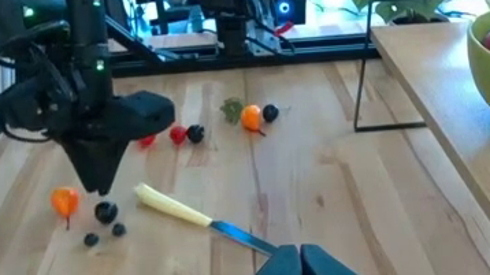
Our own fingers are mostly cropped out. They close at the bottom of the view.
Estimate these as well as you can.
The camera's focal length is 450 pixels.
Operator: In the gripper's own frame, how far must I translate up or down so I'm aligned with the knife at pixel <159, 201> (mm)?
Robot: The gripper should go 132 millimetres down.
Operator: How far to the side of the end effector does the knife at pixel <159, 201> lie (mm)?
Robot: 132 millimetres to the left, approximately.
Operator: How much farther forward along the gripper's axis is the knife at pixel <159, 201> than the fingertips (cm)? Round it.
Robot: Approx. 38 centimetres.
